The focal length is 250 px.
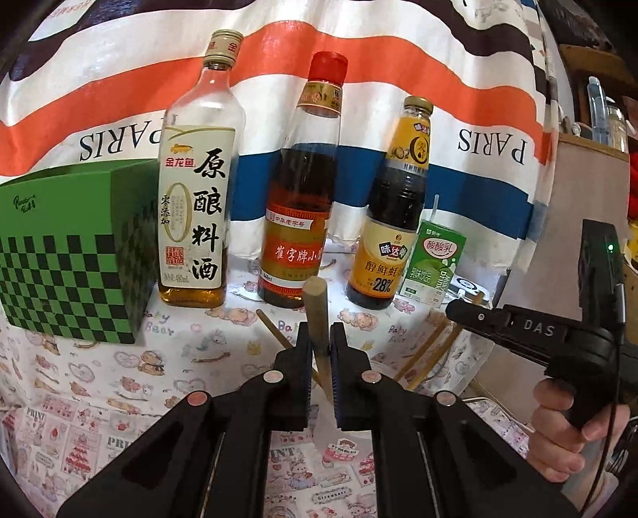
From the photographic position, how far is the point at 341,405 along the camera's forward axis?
0.068m

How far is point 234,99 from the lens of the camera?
0.514 ft

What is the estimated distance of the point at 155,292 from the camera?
0.674ft

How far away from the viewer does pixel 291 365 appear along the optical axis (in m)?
0.085

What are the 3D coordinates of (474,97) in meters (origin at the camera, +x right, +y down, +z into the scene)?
(0.228, -0.246, 0.236)

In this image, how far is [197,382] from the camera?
0.210m

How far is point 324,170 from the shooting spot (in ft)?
0.681

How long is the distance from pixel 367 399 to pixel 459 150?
0.355m

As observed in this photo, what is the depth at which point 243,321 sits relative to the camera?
0.695 ft

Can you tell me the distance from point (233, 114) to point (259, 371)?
237mm

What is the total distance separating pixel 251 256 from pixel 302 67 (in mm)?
203

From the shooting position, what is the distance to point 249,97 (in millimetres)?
175

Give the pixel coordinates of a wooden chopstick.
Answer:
(316, 315)

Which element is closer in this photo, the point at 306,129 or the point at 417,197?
the point at 306,129

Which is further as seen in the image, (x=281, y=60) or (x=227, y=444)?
(x=281, y=60)

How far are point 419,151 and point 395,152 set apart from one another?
0.082ft

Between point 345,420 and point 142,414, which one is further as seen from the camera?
point 142,414

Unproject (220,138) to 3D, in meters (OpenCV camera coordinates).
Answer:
(-0.073, -0.097, 0.157)
